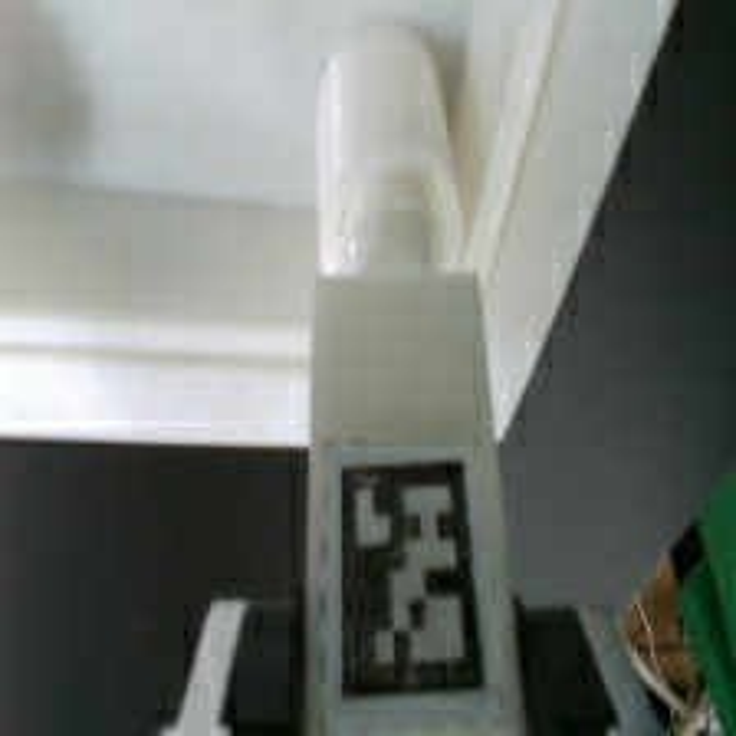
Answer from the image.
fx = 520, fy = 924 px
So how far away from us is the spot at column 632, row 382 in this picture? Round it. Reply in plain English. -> The spot at column 632, row 382 appears at a camera distance of 8 in.
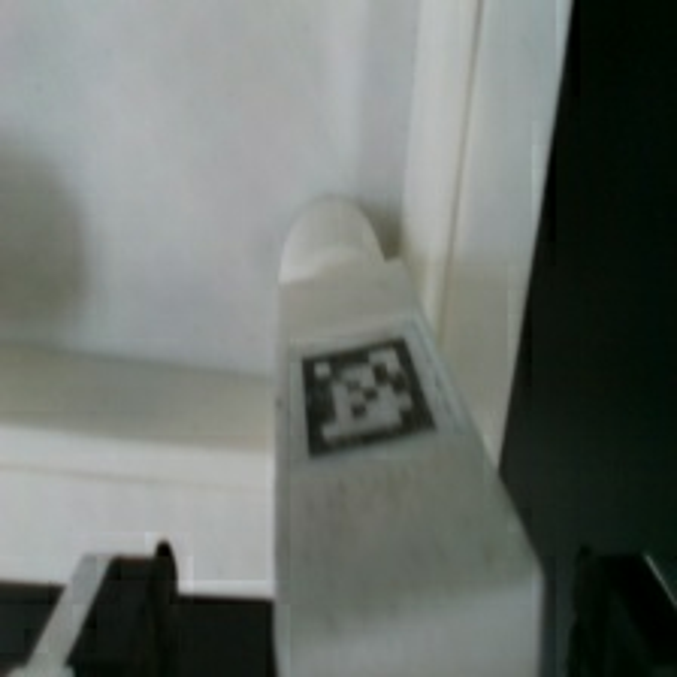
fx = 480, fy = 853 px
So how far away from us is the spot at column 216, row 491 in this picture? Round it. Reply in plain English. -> The spot at column 216, row 491 appears at a camera distance of 5 in.
